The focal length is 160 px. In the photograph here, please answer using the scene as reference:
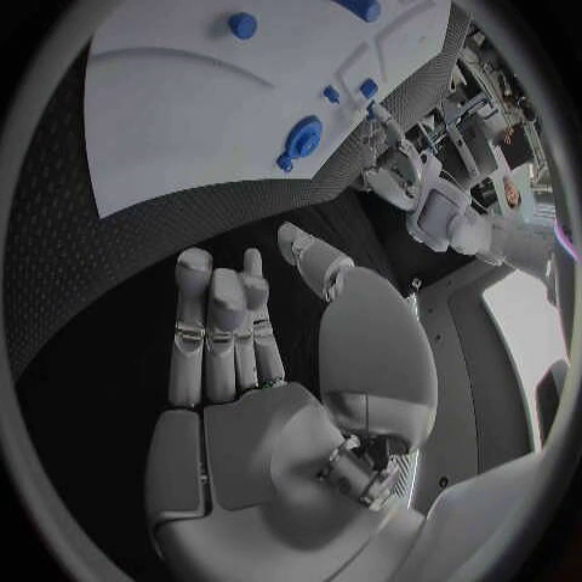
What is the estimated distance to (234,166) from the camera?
170 millimetres

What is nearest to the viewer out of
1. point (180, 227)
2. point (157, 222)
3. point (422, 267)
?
point (157, 222)

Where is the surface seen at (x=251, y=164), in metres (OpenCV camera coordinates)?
(-0.045, -0.132, 0.187)

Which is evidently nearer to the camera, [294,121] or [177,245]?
[294,121]

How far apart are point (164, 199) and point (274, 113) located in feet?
0.445

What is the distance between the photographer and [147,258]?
17.3 cm

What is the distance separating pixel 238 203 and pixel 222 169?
90 mm

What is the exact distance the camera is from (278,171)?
24.6 cm

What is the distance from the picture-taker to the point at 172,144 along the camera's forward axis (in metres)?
0.092

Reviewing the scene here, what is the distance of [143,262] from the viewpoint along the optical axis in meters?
0.172

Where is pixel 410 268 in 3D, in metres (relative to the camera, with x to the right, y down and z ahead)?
(3.637, -0.511, 3.970)

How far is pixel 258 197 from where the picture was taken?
27.9cm

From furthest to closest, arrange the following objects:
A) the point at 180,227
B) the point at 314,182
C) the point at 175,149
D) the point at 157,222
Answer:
1. the point at 314,182
2. the point at 180,227
3. the point at 157,222
4. the point at 175,149

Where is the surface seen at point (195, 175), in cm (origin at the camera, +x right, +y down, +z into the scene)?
(-9.3, -9.5, 13.8)

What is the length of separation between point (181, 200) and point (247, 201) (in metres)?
0.135

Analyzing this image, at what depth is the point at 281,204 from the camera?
1.277 feet

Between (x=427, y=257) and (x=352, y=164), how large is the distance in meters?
4.818

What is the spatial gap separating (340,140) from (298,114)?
17.0 centimetres

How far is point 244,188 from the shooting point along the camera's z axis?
0.226 metres

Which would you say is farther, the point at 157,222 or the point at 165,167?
the point at 157,222

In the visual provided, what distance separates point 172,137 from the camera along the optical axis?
0.087m

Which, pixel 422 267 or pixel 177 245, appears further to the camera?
pixel 422 267

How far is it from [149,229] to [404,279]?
18.160 ft
